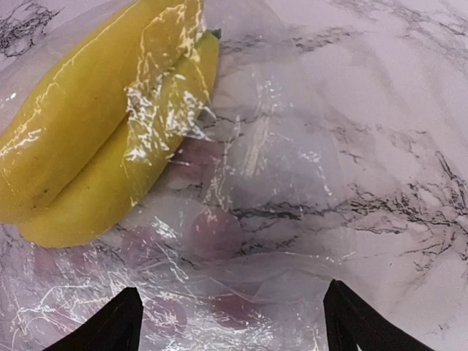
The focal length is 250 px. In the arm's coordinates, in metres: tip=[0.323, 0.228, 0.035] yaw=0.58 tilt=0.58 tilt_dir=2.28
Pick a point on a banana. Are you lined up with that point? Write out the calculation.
Banana: at (75, 107)
Where the gripper would land: (237, 281)
Offset right in the picture ~ -0.049 m
Offset up in the picture ~ 0.070 m
Picture right, in the arm's axes = (cos(yaw), sin(yaw)) = (cos(0.58), sin(0.58)) = (0.836, 0.548)
Picture up, in the arm's axes = (-sin(yaw), cos(yaw)) = (-0.548, 0.836)
Move = offset right * picture right + offset up * picture up = -0.049 * (0.836, 0.548) + 0.070 * (-0.548, 0.836) = (-0.079, 0.032) m
Target = tip + move = (0.323, 0.228) + (-0.079, 0.032) = (0.244, 0.260) m
Distance to move = sqrt((-0.079)**2 + 0.032**2) = 0.085 m
Lined up (within 0.02 m)? 0.085 >= 0.02, so no
